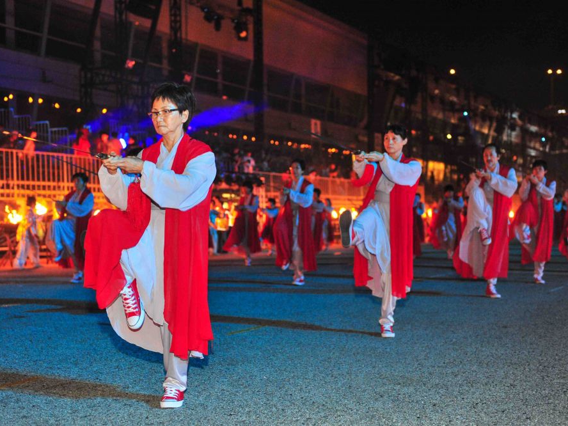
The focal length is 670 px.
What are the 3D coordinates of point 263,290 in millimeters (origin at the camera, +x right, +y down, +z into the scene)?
(-322, 1195, 10344)

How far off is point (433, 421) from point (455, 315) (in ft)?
13.7

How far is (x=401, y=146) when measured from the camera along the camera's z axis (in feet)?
21.2

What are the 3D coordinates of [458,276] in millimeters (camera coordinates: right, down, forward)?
(3353, 1212, 12833)

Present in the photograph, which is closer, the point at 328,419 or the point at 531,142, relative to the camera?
the point at 328,419

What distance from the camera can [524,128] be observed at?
191 ft

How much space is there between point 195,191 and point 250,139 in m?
24.4

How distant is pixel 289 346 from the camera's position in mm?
5598

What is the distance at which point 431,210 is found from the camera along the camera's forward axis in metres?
36.5

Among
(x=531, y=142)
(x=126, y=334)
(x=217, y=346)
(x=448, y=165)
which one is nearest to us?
(x=126, y=334)

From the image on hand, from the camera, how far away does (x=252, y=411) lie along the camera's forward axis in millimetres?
3645

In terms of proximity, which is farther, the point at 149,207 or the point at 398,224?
the point at 398,224

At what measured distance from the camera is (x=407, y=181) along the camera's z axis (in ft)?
20.3

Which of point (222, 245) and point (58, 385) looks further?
point (222, 245)

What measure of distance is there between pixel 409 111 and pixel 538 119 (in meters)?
32.4

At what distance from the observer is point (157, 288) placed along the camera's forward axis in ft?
13.1

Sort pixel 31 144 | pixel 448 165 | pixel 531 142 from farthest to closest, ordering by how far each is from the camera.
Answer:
pixel 531 142 > pixel 448 165 > pixel 31 144

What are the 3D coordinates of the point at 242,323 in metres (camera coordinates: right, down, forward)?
(-0.43, 1.14, 6.86)

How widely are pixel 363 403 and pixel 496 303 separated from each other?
5.19 m

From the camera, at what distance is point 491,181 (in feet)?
29.1

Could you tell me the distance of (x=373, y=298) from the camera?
9.17m

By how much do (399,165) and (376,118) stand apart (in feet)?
95.4

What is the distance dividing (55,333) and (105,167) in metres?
2.84
